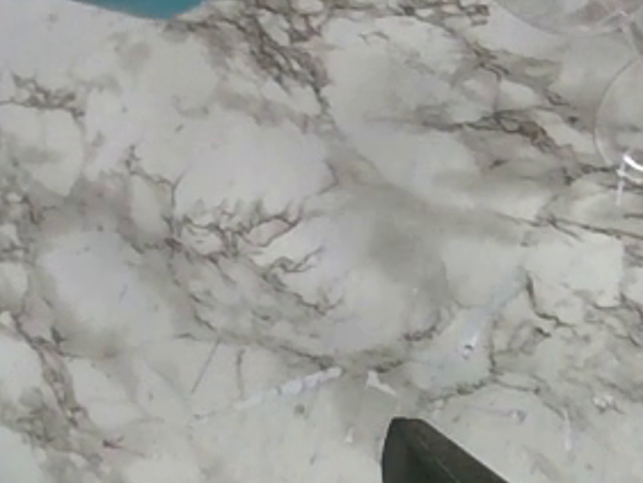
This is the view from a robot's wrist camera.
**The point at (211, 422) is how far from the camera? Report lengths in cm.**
About 47.9 centimetres.

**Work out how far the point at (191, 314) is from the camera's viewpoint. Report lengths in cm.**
The point at (191, 314) sits about 51.6 centimetres away.

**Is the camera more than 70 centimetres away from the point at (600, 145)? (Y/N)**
N

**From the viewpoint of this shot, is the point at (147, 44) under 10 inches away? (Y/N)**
N

